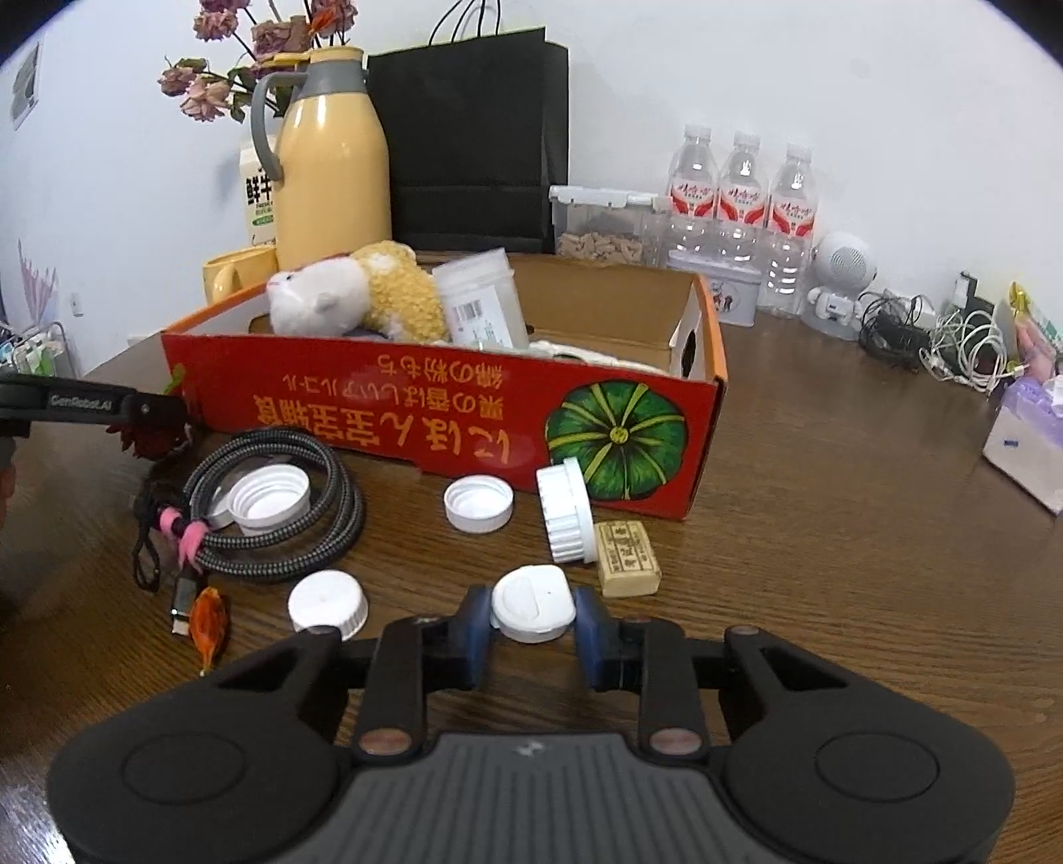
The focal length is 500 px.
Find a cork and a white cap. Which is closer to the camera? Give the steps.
Cork: at (628, 557), depth ≈ 18.3 cm
White cap: at (533, 603), depth ≈ 14.7 cm
Comparison: 14.7 < 18.3
Answer: white cap
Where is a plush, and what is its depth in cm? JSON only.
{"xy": [353, 296], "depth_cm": 28.1}
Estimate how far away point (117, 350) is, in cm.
103.6
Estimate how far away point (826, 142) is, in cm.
42.7
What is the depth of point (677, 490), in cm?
20.7
